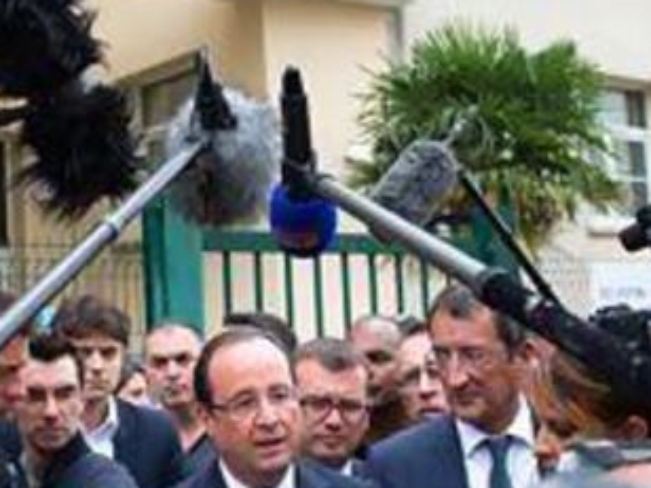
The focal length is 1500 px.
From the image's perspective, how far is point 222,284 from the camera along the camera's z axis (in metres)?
9.32

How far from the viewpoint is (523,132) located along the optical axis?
32.5 ft

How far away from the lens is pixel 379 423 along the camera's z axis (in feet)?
17.9

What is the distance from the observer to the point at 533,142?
9.92 metres

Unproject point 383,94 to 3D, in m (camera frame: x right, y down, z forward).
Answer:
(0.39, -1.01, 10.19)

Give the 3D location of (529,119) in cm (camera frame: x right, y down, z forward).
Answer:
(135, -82, 1001)

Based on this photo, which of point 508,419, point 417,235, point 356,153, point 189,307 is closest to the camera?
point 417,235

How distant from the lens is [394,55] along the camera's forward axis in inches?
440

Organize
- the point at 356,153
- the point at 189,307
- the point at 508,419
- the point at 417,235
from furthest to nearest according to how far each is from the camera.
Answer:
the point at 356,153 → the point at 189,307 → the point at 508,419 → the point at 417,235

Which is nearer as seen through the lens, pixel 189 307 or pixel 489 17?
pixel 189 307

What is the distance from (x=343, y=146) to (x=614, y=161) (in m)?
2.57

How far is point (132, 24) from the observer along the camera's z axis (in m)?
11.3

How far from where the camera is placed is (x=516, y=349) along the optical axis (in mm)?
4075

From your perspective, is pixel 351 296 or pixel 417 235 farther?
pixel 351 296

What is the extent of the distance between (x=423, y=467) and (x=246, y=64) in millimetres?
7017

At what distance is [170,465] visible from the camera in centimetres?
523

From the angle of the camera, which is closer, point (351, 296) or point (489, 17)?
point (351, 296)

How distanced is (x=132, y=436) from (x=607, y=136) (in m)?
6.37

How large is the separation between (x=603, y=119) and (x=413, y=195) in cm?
1075

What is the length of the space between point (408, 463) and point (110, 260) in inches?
226

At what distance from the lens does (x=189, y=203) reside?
8.09 feet

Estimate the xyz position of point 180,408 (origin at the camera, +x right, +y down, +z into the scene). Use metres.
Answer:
(-0.57, 0.65, 5.88)

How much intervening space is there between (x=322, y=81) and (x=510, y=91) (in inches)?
54.7
